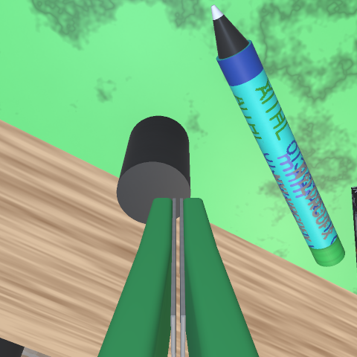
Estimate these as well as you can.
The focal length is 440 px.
For my depth test, please say which of point (105,299) and the marker at (275,139) is the farther object.

Point (105,299)

Please compare point (83,77) and the cylinder at (154,166) and say which is nearer to the camera.

The cylinder at (154,166)

Camera-to-point (343,229) range? I need it in millimeters.

246 mm

Order point (16,273) and point (158,124) by distance to the camera: which is closest?

Point (158,124)

What depth would a depth sensor at the camera report for point (120,253)? I need it in millimeters.

259 mm

Depth to point (331,201), please. I need it in millimeters.

237 mm

